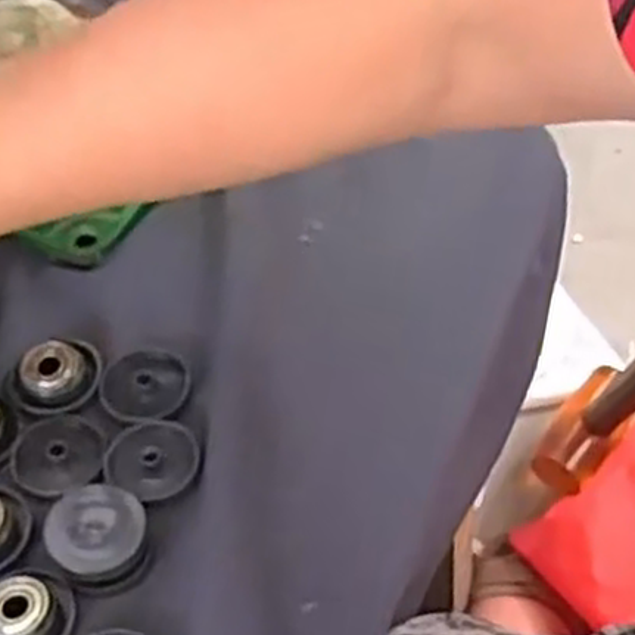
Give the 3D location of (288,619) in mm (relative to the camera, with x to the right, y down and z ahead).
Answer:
(-10, 104, 378)

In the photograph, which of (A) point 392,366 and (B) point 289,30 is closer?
(B) point 289,30

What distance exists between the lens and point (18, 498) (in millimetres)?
404

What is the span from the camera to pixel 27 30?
48.8 cm

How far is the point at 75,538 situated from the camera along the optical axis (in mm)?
376

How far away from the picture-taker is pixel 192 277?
1.496 feet

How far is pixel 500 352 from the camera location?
47.2 centimetres

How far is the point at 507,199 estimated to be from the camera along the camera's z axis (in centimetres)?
49.2

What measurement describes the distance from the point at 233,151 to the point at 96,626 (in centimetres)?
16.2

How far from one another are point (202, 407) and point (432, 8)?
173 mm

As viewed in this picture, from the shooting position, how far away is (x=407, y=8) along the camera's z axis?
33.0cm

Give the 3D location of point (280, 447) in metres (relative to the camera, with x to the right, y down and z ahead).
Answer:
(-0.014, 0.049, 0.423)

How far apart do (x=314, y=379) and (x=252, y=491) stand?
5.7 centimetres

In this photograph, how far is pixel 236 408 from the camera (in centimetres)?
42.7

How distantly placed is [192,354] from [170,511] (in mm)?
66

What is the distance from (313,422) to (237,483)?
0.041 m

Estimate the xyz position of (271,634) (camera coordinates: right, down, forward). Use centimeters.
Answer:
(-1.6, 10.7, 37.3)

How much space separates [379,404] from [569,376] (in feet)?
1.924

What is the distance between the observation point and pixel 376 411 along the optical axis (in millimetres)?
440
